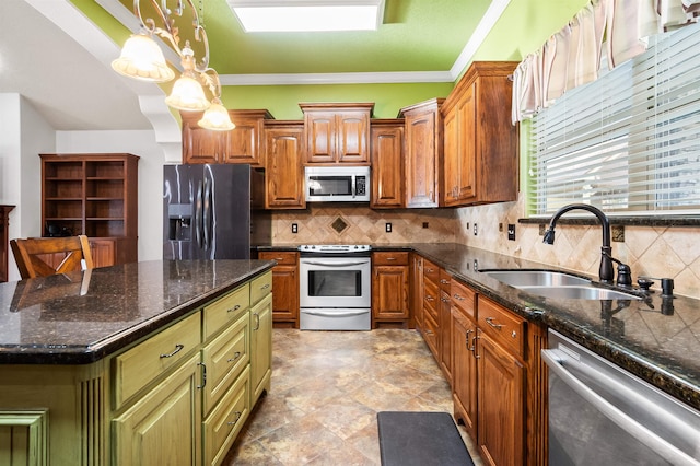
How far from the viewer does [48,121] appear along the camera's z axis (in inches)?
213

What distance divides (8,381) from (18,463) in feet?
0.62

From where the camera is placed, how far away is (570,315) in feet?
3.27

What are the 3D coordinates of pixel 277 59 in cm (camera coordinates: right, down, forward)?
(-82, -196, 381)

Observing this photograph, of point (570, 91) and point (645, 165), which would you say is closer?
point (645, 165)

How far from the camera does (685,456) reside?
0.57 m

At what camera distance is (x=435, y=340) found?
273cm

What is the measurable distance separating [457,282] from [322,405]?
3.92 ft

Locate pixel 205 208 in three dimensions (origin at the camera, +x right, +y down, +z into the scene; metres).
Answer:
(-1.56, -0.26, 3.63)

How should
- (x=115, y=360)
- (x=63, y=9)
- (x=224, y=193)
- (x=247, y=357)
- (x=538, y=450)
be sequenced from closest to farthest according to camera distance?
(x=115, y=360)
(x=538, y=450)
(x=247, y=357)
(x=63, y=9)
(x=224, y=193)

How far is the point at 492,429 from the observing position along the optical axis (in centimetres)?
143

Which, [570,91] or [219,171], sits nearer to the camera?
[570,91]

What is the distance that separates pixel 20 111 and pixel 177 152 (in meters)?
2.92

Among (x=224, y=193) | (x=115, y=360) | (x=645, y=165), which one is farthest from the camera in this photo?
(x=224, y=193)

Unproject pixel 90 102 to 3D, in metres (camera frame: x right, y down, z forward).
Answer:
(-3.81, -1.92, 4.95)

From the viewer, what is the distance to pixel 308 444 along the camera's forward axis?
1836 mm

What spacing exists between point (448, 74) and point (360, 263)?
2.61 meters

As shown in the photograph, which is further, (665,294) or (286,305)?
(286,305)

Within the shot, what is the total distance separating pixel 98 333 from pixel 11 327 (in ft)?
0.84

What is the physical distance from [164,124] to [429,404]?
4.00 m

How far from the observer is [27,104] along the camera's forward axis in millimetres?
5012

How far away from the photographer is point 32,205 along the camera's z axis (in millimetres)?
5148

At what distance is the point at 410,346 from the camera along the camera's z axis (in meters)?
3.25
